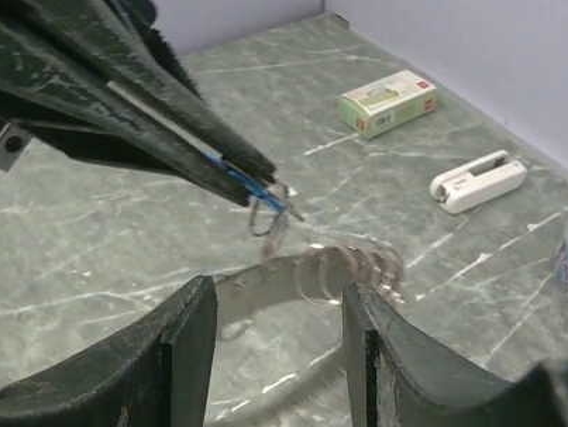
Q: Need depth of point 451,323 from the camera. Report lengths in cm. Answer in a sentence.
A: The z-distance from the camera to point 451,323 is 48.0 cm.
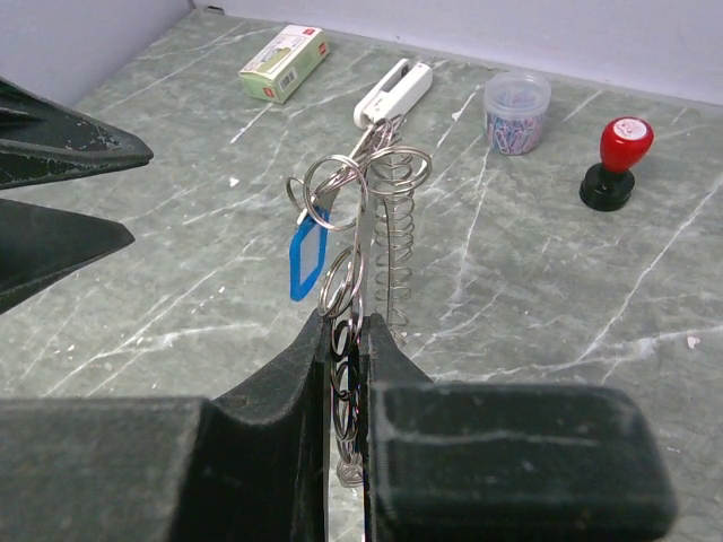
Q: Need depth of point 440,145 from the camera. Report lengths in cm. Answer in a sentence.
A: The z-distance from the camera to point 440,145 is 46.2 cm.
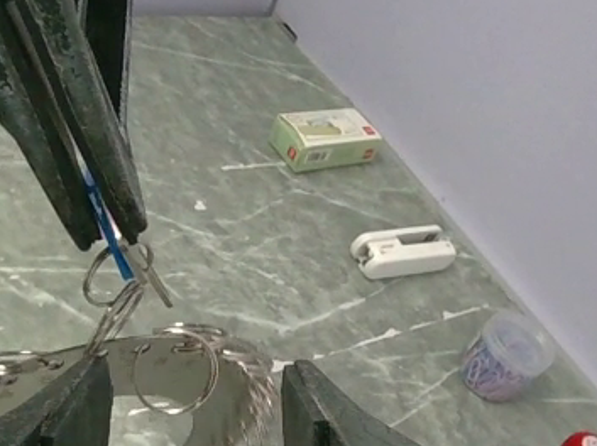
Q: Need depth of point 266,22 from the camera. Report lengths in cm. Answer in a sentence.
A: The z-distance from the camera to point 266,22 is 92.7 cm.
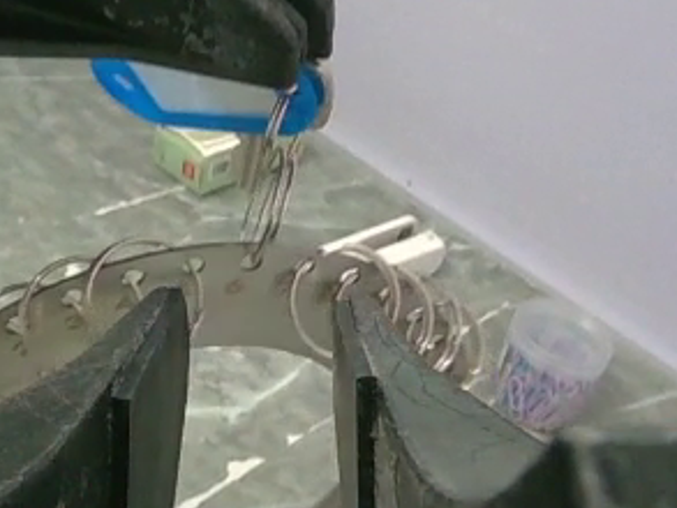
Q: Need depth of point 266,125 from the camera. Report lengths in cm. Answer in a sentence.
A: The z-distance from the camera to point 266,125 is 16.2 cm.
